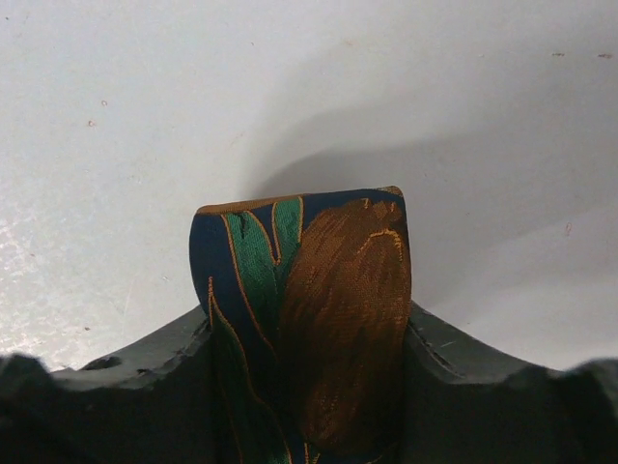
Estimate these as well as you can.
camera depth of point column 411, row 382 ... 0.076m
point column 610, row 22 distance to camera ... 0.127m
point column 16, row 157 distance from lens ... 0.140m
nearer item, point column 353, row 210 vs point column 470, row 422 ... point column 470, row 422
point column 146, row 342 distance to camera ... 0.087m
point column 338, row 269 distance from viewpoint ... 0.095m
